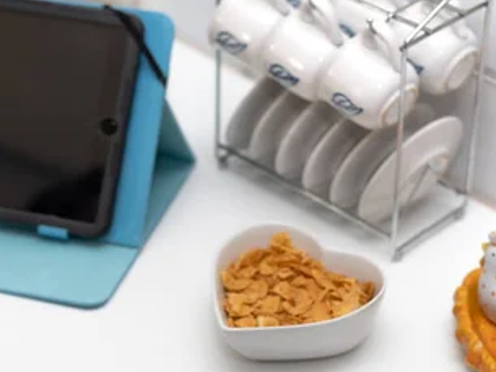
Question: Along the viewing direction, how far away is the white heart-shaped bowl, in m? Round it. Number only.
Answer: 1.2

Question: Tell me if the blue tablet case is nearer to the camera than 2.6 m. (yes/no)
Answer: Yes

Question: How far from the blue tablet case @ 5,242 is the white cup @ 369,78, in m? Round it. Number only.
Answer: 0.3

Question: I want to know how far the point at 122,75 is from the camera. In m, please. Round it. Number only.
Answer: 1.4

